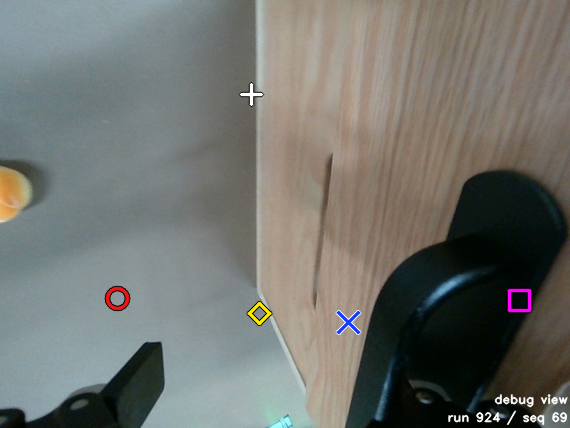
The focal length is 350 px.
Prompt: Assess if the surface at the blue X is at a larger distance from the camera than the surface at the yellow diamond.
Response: no

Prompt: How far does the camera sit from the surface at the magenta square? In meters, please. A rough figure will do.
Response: 0.10 m

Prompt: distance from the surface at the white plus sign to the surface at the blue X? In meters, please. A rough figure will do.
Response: 0.21 m

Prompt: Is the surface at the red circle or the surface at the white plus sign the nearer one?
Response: the surface at the white plus sign

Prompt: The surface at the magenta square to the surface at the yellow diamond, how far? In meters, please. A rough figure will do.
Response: 0.37 m

